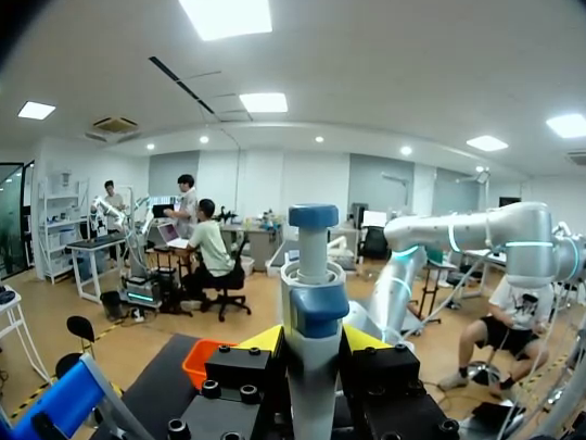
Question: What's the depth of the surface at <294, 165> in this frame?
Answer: 17.2 feet

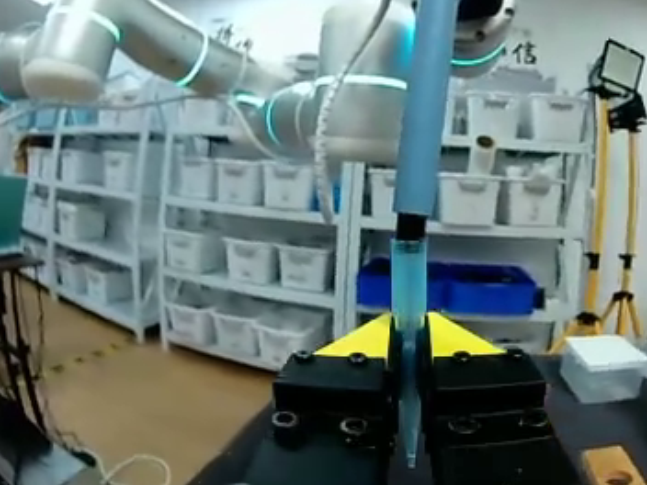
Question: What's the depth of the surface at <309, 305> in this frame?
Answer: 7.8 feet

